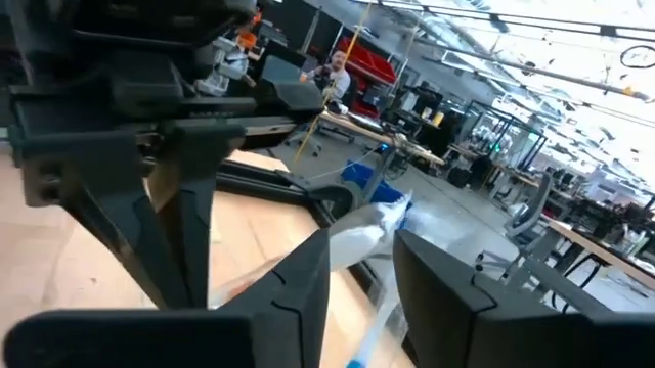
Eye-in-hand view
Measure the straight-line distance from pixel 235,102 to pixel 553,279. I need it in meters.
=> Approx. 2.682 meters
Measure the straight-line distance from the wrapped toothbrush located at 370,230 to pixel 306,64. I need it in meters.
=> Approx. 2.107 meters
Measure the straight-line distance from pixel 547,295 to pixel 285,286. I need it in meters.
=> Approx. 3.172 meters
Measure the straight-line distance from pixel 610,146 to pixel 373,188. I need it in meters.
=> Approx. 3.584 meters
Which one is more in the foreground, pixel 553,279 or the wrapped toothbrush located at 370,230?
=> The wrapped toothbrush located at 370,230
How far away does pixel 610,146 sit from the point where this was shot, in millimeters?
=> Approx. 4326 millimeters
